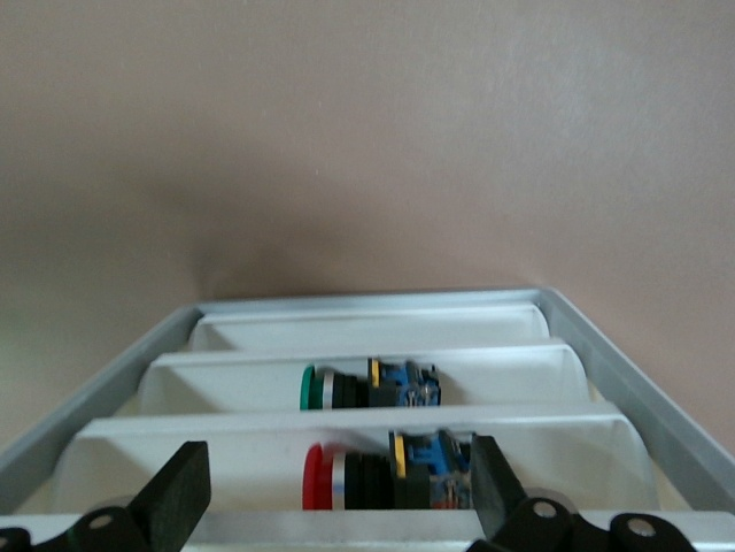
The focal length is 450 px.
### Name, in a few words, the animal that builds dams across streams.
The beaver

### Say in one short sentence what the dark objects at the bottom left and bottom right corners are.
They are the black fingers of a gripper.

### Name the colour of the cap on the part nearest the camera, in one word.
Red

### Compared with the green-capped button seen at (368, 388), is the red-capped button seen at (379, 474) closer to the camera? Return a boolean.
True

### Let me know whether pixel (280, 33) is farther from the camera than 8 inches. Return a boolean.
True

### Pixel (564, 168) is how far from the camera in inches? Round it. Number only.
12

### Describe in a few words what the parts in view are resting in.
White compartments in a grey frame

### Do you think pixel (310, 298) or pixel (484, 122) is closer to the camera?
pixel (484, 122)

